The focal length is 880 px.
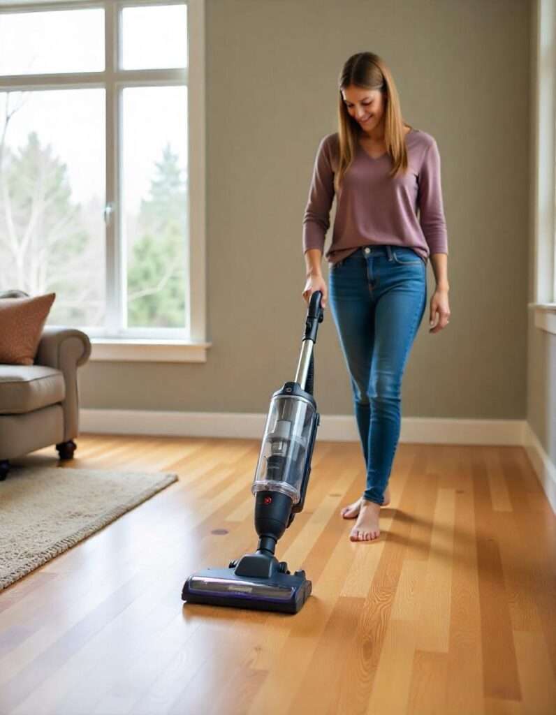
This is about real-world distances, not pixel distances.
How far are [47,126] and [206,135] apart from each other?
38.0 inches

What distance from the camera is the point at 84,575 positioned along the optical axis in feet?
7.38

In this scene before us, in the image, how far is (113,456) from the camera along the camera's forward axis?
156 inches

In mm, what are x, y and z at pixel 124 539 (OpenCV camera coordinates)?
(-450, 534, 2594)

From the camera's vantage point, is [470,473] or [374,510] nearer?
[374,510]

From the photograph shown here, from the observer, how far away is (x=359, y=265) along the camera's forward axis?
8.75 feet

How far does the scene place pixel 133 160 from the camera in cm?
472

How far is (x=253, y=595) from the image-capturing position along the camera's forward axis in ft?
6.44

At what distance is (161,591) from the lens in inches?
83.4

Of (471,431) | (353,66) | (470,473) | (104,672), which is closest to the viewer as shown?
(104,672)

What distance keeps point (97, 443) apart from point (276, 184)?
5.16ft

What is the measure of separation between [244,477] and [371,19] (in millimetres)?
2347

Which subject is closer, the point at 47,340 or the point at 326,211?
the point at 326,211

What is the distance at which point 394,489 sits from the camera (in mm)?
3311

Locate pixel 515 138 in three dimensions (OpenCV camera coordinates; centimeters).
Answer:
(114, -105, 423)

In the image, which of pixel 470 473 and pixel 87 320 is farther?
pixel 87 320

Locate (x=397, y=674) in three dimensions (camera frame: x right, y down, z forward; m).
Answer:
(0.22, 0.58, 1.62)

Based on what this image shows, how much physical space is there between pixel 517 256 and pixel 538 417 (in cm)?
94

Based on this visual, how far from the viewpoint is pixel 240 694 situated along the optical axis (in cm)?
154

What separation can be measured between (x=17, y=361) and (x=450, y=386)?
2.05 meters

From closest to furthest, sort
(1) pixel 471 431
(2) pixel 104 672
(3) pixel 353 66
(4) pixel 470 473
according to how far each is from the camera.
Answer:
1. (2) pixel 104 672
2. (3) pixel 353 66
3. (4) pixel 470 473
4. (1) pixel 471 431

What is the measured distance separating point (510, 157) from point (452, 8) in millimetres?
772

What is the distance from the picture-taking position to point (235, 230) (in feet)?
14.9
